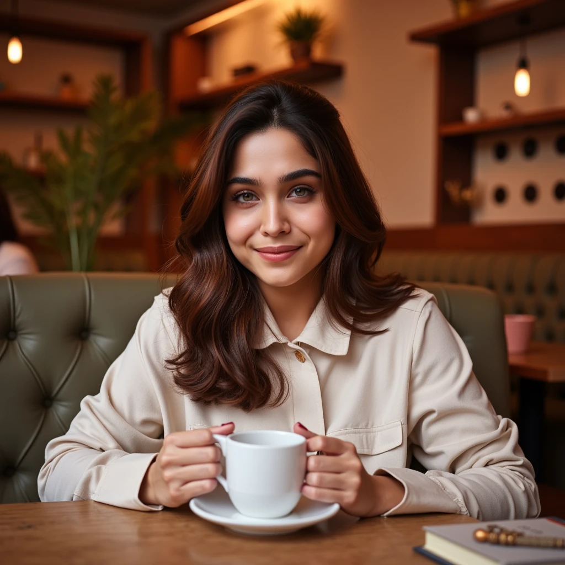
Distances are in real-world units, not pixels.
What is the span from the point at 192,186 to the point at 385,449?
600 mm

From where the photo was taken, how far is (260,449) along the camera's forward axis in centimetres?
81

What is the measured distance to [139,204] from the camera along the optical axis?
7242 mm

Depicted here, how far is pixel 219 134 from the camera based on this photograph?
1.34 meters

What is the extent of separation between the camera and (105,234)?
7.21 meters

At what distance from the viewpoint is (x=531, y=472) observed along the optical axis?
1.24 meters

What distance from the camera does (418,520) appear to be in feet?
3.17

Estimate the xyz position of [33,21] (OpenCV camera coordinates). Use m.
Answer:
(-2.20, -2.30, 6.48)

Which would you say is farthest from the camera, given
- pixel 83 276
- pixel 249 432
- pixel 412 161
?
pixel 412 161

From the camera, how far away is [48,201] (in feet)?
15.3

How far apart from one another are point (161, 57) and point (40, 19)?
133cm

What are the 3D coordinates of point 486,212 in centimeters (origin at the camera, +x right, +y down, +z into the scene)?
(128, -44, 462)

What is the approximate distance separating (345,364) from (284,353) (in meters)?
0.12

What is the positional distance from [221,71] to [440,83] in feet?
10.4

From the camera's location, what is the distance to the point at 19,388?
1.52 m

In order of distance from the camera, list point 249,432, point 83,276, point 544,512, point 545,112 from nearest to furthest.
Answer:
point 249,432 → point 83,276 → point 544,512 → point 545,112

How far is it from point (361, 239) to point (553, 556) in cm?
78

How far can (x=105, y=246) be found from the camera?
7047 millimetres

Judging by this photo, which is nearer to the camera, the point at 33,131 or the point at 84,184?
the point at 84,184

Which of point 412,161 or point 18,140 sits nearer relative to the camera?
point 412,161

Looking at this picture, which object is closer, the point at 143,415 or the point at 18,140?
the point at 143,415

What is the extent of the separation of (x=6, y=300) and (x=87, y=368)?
0.72ft

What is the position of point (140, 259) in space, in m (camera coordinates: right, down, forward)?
(-1.14, -0.19, 5.94)
